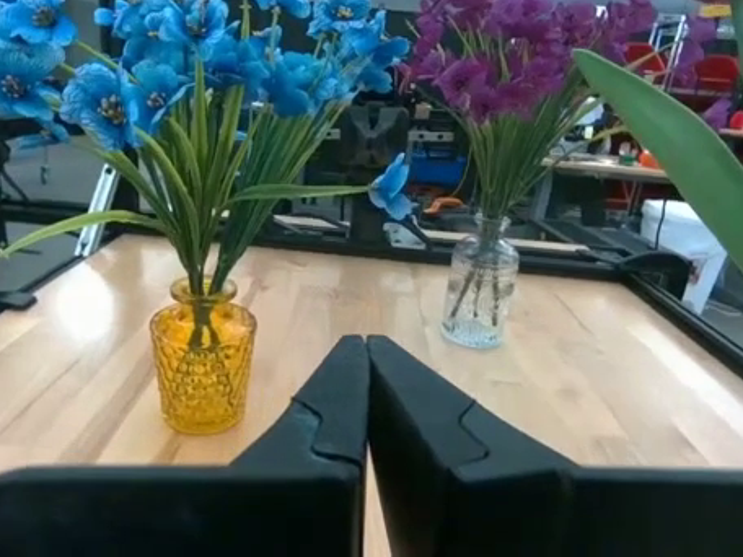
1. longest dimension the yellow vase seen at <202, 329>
9.6 cm
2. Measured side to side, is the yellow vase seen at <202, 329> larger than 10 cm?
no
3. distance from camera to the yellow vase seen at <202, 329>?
34.6 cm
